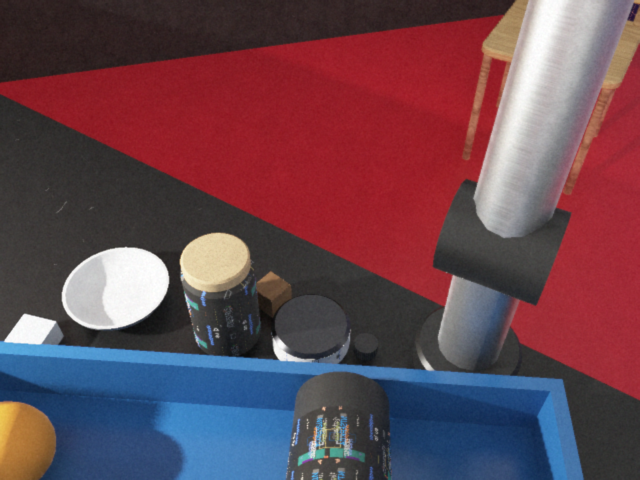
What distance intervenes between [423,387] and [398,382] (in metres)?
0.024

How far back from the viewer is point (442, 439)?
2.037 feet

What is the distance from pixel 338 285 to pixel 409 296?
8.5 centimetres

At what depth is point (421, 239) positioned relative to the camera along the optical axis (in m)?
2.083

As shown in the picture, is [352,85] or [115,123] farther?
[352,85]

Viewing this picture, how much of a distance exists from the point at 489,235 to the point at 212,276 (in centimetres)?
25.7

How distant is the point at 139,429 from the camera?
2.057 ft

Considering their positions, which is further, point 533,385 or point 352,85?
point 352,85

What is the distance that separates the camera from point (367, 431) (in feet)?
1.723

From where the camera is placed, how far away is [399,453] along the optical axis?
2.004 feet

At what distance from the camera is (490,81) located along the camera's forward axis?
272.1 centimetres

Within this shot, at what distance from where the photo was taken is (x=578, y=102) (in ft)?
1.418

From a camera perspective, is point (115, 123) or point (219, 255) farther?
point (115, 123)

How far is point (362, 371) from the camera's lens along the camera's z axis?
0.590 meters

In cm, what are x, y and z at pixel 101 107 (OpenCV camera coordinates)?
(-89.0, -54.0, 258.3)

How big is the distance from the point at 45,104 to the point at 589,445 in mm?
2531

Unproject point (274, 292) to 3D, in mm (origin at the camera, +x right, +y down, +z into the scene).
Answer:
(-51, 59, 709)
